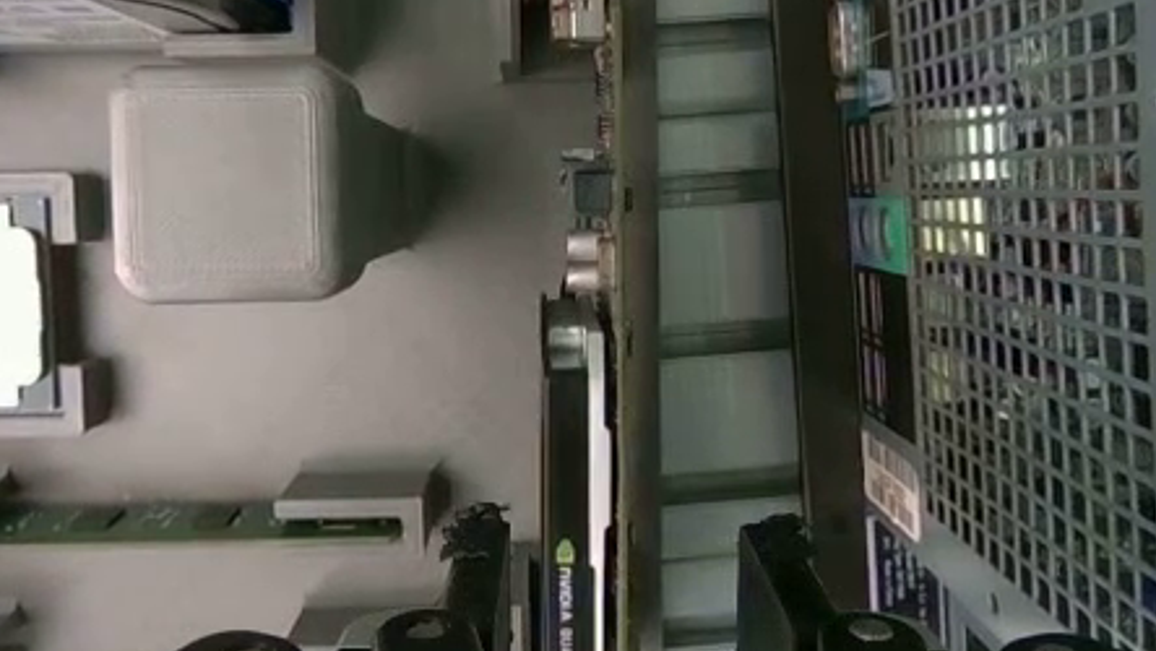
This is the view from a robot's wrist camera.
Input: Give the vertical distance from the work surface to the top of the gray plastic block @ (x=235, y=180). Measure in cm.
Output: 14.4
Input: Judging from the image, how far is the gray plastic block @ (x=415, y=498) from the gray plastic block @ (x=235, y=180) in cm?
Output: 13.9
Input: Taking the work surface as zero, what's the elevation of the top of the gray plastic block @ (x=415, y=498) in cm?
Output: 2.7
